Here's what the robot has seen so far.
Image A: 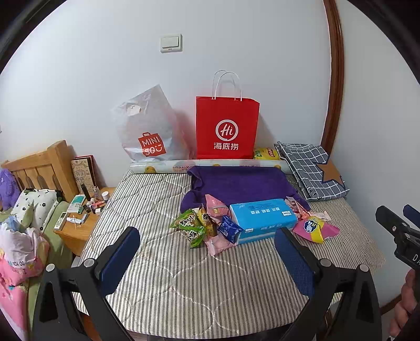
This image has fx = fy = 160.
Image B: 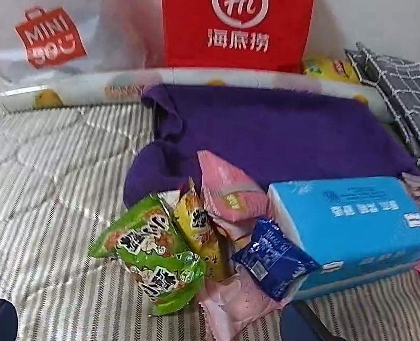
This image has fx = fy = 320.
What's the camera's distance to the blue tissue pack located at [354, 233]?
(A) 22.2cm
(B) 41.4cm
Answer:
(A) 22.2cm
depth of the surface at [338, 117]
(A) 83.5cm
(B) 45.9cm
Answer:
(B) 45.9cm
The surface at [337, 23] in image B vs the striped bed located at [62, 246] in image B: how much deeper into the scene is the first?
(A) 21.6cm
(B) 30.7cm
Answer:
(B) 30.7cm
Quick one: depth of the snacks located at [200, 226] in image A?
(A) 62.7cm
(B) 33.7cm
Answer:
(B) 33.7cm
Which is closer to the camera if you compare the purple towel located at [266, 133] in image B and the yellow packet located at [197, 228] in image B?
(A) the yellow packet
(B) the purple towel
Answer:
(A) the yellow packet
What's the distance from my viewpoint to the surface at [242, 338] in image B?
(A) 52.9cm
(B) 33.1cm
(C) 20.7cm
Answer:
(C) 20.7cm
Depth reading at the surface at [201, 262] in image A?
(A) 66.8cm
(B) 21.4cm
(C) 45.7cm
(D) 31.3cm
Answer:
(D) 31.3cm
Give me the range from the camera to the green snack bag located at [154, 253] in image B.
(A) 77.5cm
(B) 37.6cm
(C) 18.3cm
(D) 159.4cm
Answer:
(C) 18.3cm
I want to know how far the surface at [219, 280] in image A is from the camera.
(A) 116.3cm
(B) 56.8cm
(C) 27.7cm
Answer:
(C) 27.7cm
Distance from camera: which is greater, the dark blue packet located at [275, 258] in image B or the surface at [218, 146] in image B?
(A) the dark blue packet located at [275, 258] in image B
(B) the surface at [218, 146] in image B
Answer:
(B) the surface at [218, 146] in image B
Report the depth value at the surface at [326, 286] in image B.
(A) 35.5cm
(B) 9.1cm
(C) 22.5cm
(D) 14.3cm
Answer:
(C) 22.5cm
